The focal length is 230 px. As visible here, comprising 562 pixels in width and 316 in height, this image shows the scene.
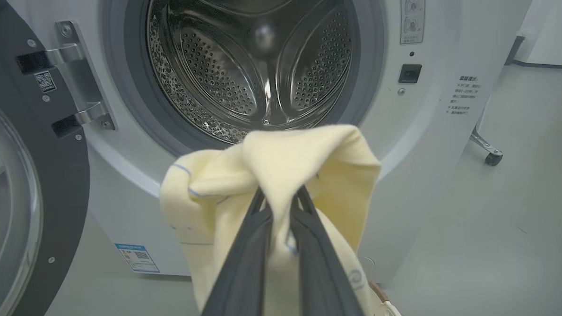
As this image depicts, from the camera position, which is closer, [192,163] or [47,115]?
[192,163]

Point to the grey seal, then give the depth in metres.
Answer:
(130, 80), 0.282 metres

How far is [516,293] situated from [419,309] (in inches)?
9.41

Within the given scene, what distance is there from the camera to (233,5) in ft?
1.611

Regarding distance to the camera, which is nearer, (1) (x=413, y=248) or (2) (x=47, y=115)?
(2) (x=47, y=115)

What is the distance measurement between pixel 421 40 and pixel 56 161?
1.394 feet

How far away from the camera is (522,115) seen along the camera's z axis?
1205 mm

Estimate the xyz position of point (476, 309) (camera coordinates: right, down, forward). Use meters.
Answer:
(0.413, 0.322, 0.476)

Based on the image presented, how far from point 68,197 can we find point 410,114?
429 millimetres

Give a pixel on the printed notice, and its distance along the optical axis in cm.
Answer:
[465, 96], 26.1 cm

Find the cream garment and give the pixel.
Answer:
(300,160)

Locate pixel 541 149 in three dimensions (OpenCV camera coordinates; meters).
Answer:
(1.151, -0.035, 0.955)

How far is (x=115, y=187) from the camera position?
354 millimetres

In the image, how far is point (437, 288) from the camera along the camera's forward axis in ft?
1.690

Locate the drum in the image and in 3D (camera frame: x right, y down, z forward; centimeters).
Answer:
[262,70], at (-4.7, -23.4, 60.5)

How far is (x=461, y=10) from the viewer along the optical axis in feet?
0.696

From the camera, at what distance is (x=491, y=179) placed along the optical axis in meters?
0.808

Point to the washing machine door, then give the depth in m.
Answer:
[64,183], 0.260 m

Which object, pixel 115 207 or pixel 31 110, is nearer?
pixel 31 110

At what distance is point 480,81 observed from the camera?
25.1 centimetres

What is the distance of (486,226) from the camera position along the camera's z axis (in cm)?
65.1

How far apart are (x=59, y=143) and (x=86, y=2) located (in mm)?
158
